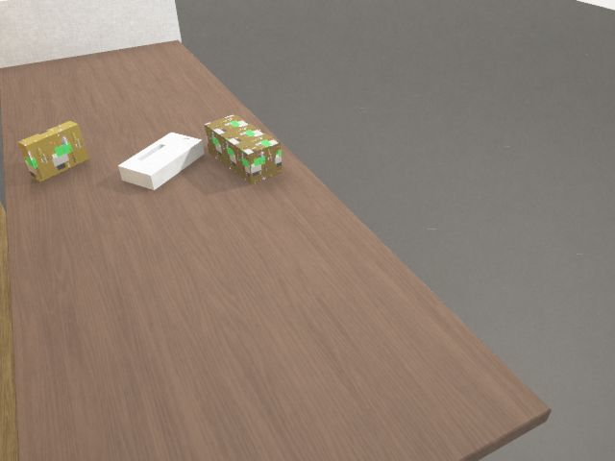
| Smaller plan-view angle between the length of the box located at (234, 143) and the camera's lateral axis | 52 deg |
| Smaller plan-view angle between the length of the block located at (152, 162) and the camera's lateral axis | 62 deg |
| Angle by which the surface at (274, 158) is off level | 90 deg |
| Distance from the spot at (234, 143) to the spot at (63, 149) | 0.401 metres |
